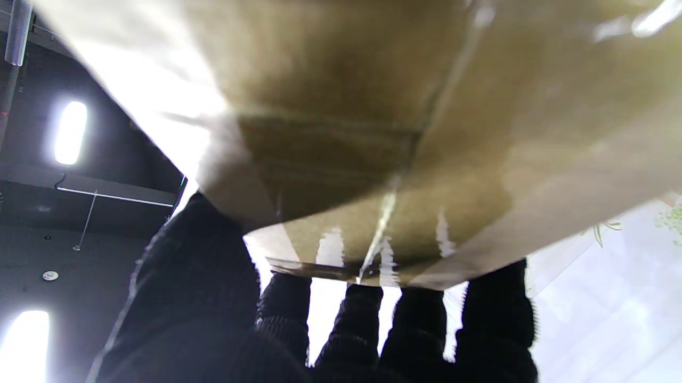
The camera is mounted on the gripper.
How far does the spot at (30, 285) lie from the point of view of this shot? (Unit: metres) Round it. -> 2.4 m
Say which is more distant from the camera: the spot at (146, 233) or the spot at (55, 326). -> the spot at (146, 233)
How distant is the spot at (67, 291) from the spot at (90, 321)? (Unit: metres) Round it. -> 0.3 m
What distance is the spot at (64, 279) from the camera at? (Unit: metres) Round it. -> 2.6 m
How far away does the spot at (90, 321) sit from the point where this was shot? (Unit: metres) Round it. -> 2.5 m
The spot at (30, 285) to the spot at (146, 233), how far? (Unit: metres) Round it. -> 1.1 m
